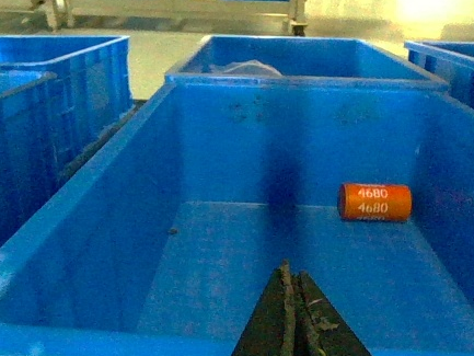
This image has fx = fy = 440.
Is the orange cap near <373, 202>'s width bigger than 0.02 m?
yes
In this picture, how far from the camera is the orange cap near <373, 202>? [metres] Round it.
about 0.52 m
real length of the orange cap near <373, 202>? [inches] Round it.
about 3 in
